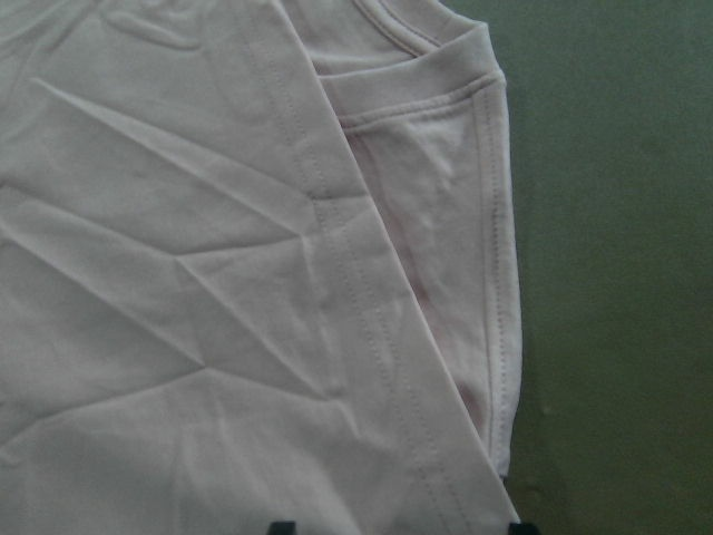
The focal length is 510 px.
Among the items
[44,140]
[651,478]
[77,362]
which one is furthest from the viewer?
[44,140]

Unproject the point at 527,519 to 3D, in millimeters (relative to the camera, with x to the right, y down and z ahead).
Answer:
(52, 77, 156)

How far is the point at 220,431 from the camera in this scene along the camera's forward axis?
0.169 meters

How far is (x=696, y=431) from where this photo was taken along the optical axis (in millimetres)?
157

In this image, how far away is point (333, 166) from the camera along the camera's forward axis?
7.24 inches

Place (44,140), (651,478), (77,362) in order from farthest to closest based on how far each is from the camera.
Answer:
(44,140) → (77,362) → (651,478)

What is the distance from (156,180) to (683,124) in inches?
7.41

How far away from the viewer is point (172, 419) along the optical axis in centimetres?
17.1

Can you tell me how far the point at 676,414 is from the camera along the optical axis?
15.9 cm

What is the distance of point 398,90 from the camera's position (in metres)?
0.187

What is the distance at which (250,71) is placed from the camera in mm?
195

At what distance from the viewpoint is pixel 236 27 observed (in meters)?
0.200

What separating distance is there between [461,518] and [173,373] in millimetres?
104

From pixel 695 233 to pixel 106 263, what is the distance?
0.665 ft

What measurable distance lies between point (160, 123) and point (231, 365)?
9.5 cm

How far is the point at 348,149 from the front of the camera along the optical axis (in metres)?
0.185

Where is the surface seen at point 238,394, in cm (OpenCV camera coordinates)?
(-3.9, 4.2, 17.1)

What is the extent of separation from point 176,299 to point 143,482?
0.060 m

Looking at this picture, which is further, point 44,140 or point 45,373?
point 44,140

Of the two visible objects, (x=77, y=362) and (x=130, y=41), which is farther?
(x=130, y=41)

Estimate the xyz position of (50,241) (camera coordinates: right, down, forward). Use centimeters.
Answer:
(-11.3, -0.9, 18.9)

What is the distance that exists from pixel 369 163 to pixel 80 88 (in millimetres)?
119

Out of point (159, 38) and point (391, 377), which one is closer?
point (391, 377)
